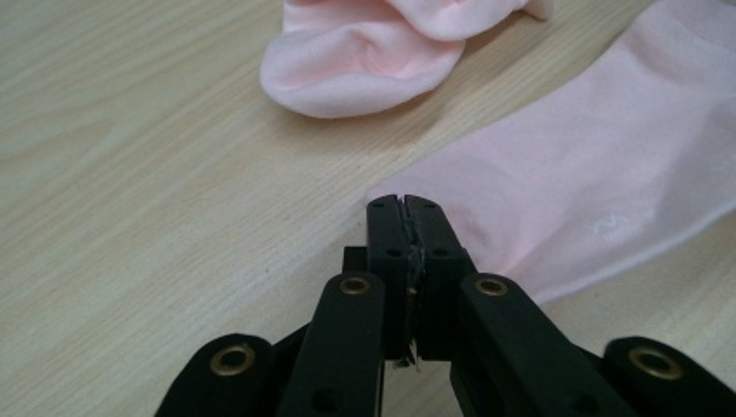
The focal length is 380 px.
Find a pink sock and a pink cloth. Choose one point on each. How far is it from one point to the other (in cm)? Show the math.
Pink sock: pixel (589, 181), depth ~ 10.8 cm
Pink cloth: pixel (351, 63), depth ~ 14.5 cm
Offset in the image plane ~ 8.5 cm
Depth offset = 14.5 - 10.8 = 3.7 cm
Distance = sqrt(offset in the image plane**2 + depth offset**2) = sqrt(8.5**2 + 3.7**2) = 9.3 cm
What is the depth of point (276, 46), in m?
0.143
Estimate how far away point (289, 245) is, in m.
0.128
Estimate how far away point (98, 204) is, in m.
0.141
